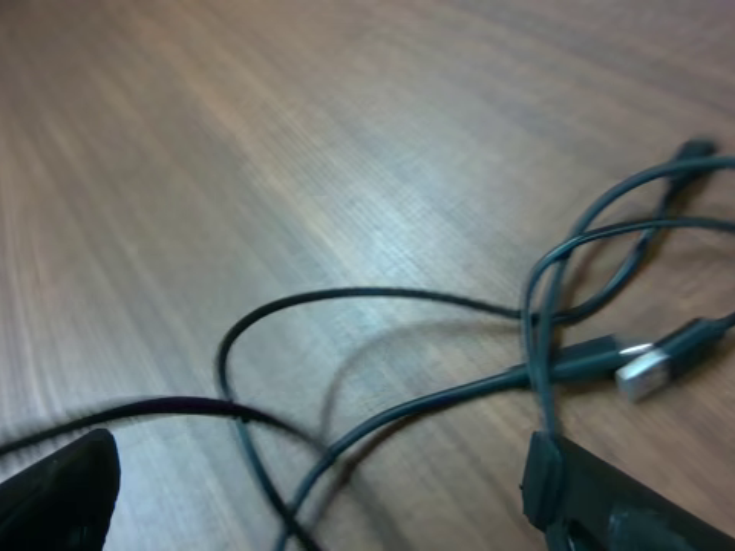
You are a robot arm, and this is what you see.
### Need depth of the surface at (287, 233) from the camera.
22.3 centimetres

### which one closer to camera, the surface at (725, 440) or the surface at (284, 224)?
the surface at (725, 440)

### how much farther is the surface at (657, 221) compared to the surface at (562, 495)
8.9 centimetres

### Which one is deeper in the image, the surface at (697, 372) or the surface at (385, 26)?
the surface at (385, 26)

